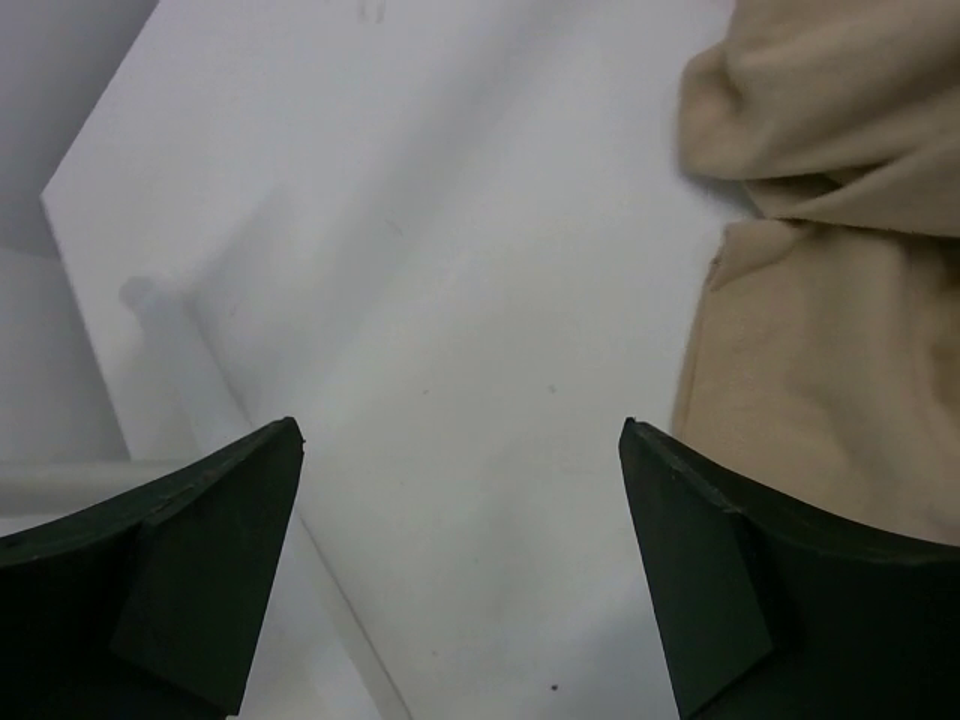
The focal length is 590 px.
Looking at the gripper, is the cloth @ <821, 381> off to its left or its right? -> Right.
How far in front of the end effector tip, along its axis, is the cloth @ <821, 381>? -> ~0.050 meters.
